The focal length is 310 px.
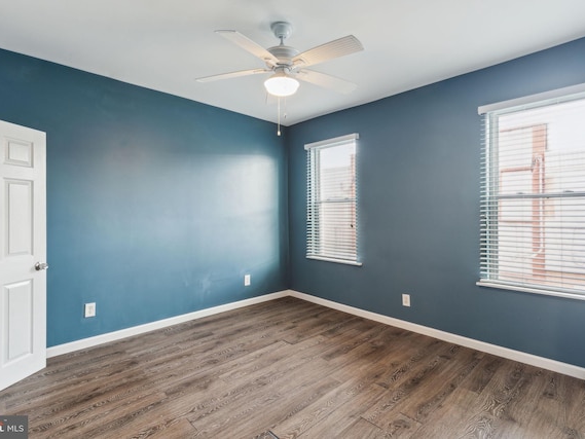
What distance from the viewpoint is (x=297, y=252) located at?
4.68 meters

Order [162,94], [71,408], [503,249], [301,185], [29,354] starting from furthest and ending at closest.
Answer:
[301,185]
[162,94]
[503,249]
[29,354]
[71,408]

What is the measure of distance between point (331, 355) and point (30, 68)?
11.9ft

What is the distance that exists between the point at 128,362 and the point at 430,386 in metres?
2.47

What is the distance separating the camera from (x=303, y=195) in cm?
458

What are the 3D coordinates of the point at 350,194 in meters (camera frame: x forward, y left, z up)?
(4.06, -0.75, 0.32)

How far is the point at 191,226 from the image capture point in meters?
3.70

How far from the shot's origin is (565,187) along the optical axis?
250cm

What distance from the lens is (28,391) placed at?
2.20 metres

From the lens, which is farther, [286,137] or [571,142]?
[286,137]

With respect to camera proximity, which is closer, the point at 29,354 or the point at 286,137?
the point at 29,354

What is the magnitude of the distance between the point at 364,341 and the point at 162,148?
2.98m

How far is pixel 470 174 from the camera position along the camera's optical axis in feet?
9.78

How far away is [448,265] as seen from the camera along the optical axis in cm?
315

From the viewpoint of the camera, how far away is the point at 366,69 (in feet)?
9.49

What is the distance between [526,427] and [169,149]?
12.5 ft

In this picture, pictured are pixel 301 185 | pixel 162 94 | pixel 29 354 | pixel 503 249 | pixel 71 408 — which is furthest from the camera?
pixel 301 185

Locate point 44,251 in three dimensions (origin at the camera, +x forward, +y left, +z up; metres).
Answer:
(2.53, 2.06, -0.27)

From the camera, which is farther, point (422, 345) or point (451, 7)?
point (422, 345)

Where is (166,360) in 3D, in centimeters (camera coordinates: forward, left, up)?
(270, 111, -124)

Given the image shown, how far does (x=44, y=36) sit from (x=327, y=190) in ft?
10.7

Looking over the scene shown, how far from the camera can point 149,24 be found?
7.09 ft

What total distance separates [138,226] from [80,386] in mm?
1532
